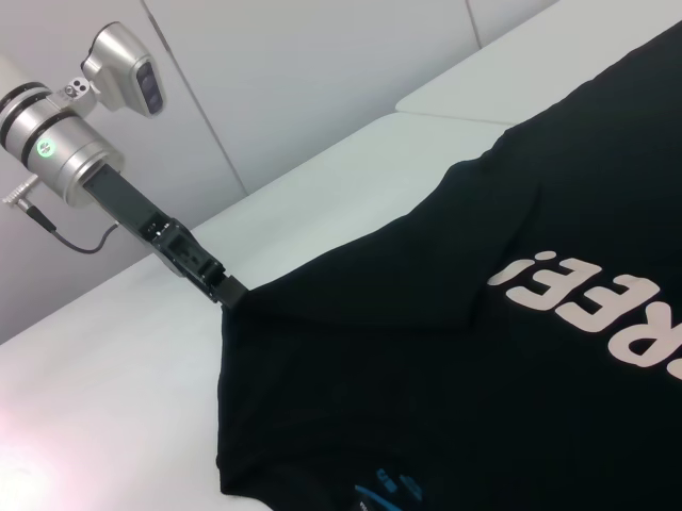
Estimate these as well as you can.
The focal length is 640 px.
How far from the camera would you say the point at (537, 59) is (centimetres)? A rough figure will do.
79 cm
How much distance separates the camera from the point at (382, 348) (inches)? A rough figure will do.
17 in
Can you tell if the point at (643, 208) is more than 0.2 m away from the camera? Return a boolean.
true
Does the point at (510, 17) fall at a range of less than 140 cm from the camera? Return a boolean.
true
